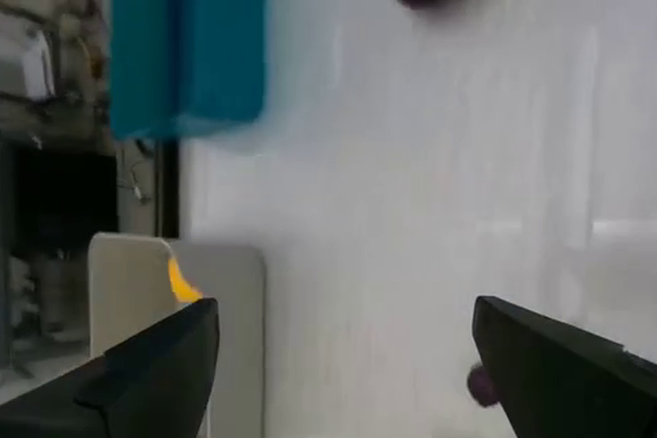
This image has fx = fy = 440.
Input: What's the sideways correction so the jaws line up with the grey basket at x=236, y=328? (in centimetres) No need to be exact.
Output: 6 centimetres to the left
Input: how far ahead along the gripper direction is the grey basket at x=236, y=328
(in centimetres) No need to be exact.
Output: 18 centimetres
